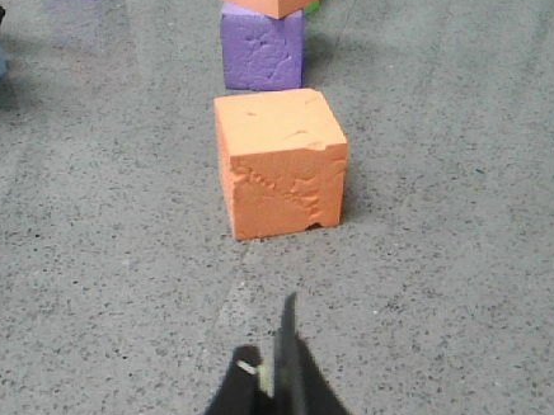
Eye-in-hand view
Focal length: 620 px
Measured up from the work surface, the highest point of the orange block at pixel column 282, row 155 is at 6.1cm.
